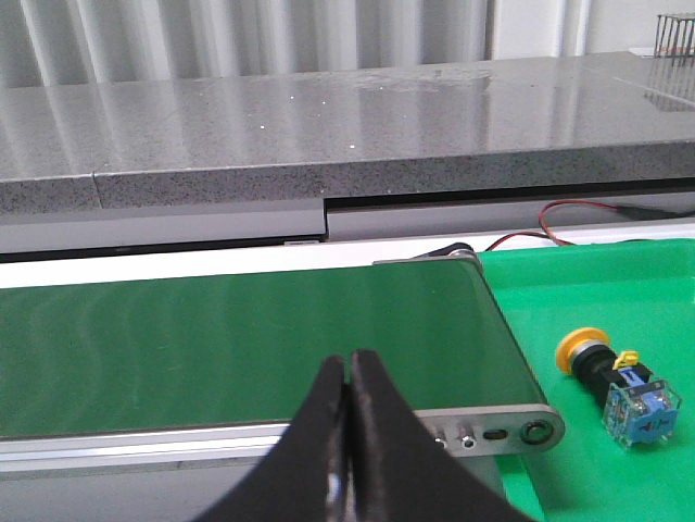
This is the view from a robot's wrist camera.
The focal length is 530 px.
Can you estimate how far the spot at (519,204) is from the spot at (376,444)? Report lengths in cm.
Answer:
47.2 centimetres
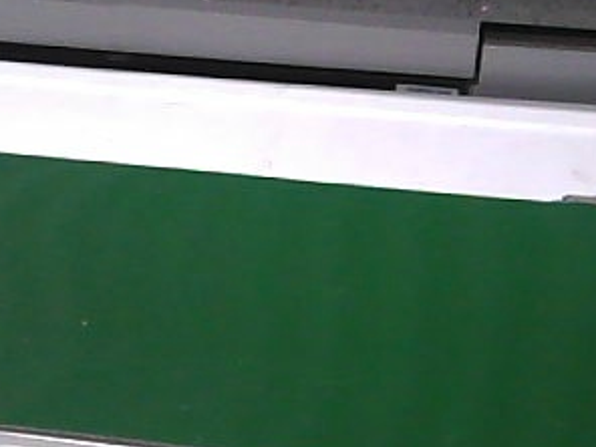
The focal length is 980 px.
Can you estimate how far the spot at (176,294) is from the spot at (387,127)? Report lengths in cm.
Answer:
21.4 centimetres
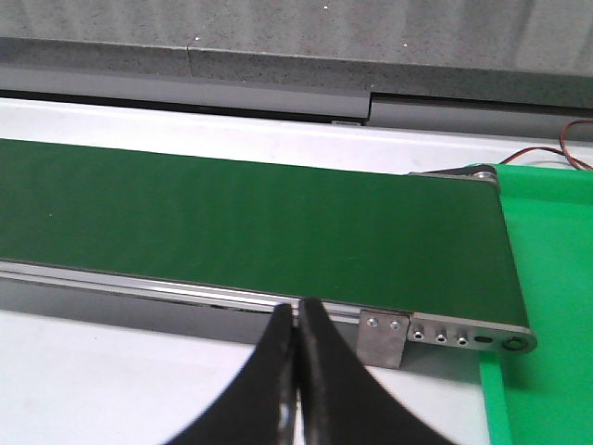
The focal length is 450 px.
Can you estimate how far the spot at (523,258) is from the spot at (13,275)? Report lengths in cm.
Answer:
40.1 centimetres
